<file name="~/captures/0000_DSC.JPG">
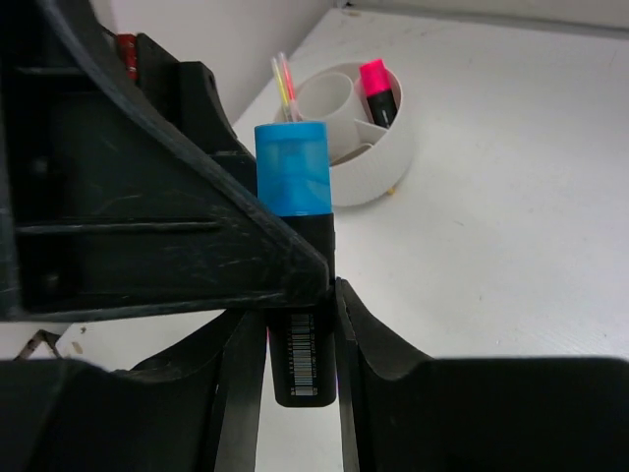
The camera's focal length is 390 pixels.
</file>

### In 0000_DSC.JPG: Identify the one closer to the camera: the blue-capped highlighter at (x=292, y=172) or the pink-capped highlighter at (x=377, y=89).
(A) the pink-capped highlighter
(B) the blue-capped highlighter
(B) the blue-capped highlighter

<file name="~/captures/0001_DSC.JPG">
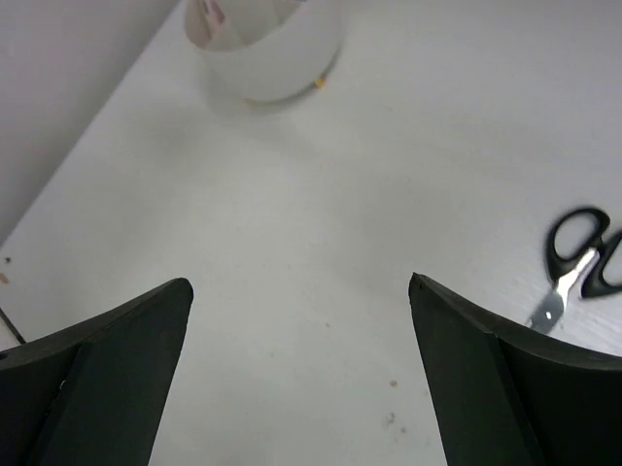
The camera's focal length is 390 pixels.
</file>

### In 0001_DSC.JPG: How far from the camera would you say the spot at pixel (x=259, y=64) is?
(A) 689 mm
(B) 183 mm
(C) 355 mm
(C) 355 mm

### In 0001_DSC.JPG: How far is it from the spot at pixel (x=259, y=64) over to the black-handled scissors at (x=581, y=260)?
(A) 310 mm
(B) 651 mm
(A) 310 mm

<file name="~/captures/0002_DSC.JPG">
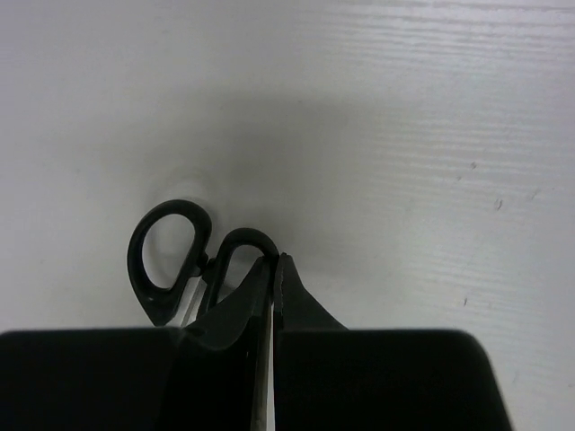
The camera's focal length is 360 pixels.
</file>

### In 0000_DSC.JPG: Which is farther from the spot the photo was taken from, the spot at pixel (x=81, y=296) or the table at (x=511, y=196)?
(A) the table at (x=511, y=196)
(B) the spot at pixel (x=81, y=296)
(A) the table at (x=511, y=196)

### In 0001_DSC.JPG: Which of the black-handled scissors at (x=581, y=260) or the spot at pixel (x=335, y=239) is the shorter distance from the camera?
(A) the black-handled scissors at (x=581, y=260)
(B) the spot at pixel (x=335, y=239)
(A) the black-handled scissors at (x=581, y=260)

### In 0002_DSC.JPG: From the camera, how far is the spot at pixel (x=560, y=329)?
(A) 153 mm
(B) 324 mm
(A) 153 mm

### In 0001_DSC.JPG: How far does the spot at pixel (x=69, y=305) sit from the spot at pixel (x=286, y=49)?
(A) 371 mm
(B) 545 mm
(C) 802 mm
(A) 371 mm

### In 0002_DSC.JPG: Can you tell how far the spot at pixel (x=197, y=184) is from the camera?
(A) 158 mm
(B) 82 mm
(A) 158 mm

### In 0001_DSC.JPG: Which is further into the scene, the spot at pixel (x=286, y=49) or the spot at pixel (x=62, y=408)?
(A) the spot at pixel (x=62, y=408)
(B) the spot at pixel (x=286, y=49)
(B) the spot at pixel (x=286, y=49)

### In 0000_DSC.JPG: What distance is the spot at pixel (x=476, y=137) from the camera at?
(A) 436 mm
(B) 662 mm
(A) 436 mm

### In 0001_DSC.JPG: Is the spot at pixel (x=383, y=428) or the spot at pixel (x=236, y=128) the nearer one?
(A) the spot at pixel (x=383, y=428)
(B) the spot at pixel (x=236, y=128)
(A) the spot at pixel (x=383, y=428)

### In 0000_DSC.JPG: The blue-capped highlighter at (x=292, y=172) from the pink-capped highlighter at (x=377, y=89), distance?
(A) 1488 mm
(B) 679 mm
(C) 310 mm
(C) 310 mm

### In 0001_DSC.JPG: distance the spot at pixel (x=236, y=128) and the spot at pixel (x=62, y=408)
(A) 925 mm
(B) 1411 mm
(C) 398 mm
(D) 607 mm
(C) 398 mm

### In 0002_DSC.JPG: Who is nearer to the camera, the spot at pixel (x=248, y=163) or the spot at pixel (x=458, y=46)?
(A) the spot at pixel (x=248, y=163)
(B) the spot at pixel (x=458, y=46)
(B) the spot at pixel (x=458, y=46)

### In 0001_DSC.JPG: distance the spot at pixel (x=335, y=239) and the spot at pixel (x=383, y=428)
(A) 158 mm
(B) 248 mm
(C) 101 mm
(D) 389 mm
(A) 158 mm

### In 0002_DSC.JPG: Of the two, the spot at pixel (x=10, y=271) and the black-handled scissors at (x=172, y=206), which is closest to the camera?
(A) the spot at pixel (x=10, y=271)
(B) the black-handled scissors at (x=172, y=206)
(B) the black-handled scissors at (x=172, y=206)

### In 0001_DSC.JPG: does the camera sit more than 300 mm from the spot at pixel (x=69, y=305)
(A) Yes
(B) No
(A) Yes

